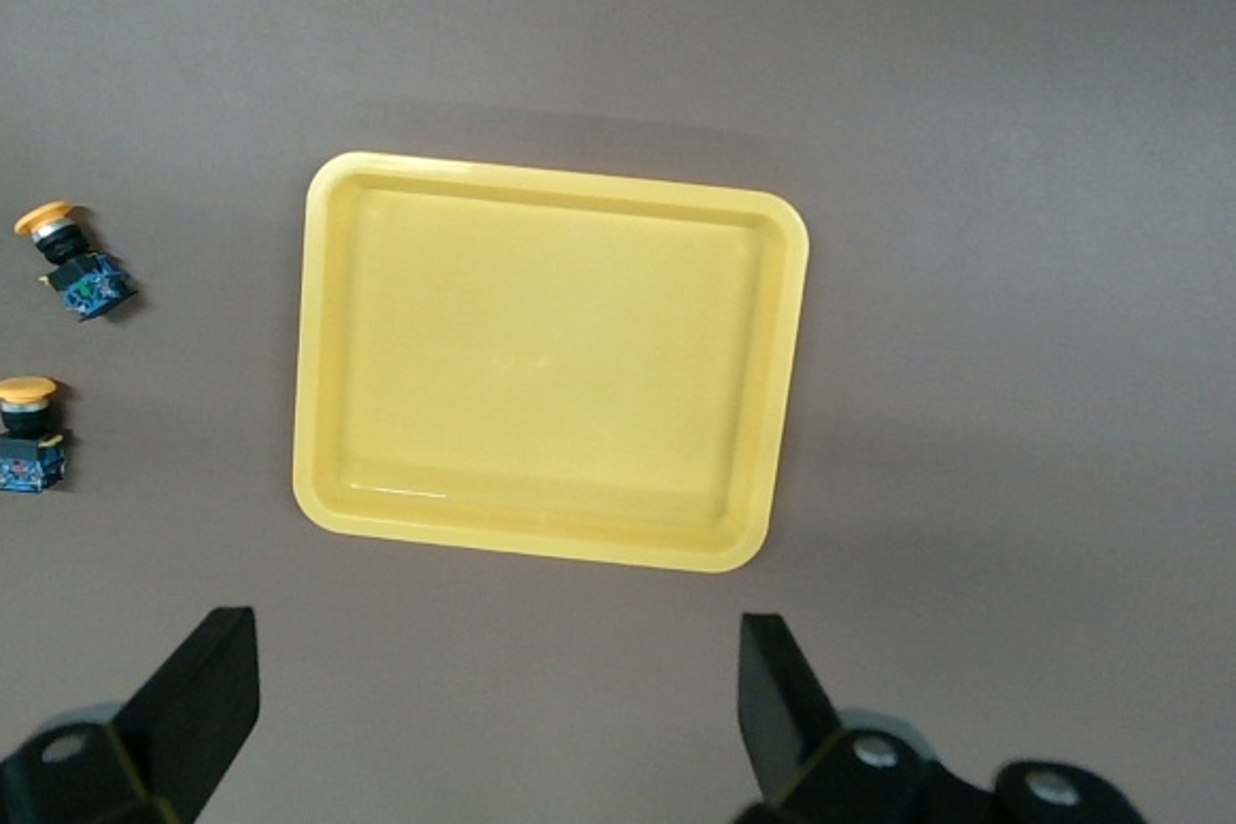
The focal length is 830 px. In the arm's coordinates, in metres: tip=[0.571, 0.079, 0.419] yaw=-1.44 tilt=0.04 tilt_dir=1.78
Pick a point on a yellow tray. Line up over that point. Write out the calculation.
Yellow tray: at (544, 364)
Where the gripper would land: (565, 347)
Error right in the image ~ -0.015 m
Error up in the image ~ -0.011 m
Image right, in the arm's axes = (cos(yaw), sin(yaw)) = (cos(-1.44), sin(-1.44)) = (0.130, -0.991)
Image up, in the arm's axes = (-sin(yaw), cos(yaw)) = (0.991, 0.130)
Move = error right * image right + error up * image up = -0.015 * (0.130, -0.991) + (-0.011) * (0.991, 0.130) = (-0.013, 0.013) m
Target = tip + move = (0.571, 0.079) + (-0.013, 0.013) = (0.558, 0.092) m
Distance to move = sqrt((-0.013)**2 + 0.013**2) = 0.018 m
Lined up before the move (within 0.02 m)? 0.018 < 0.02, so yes
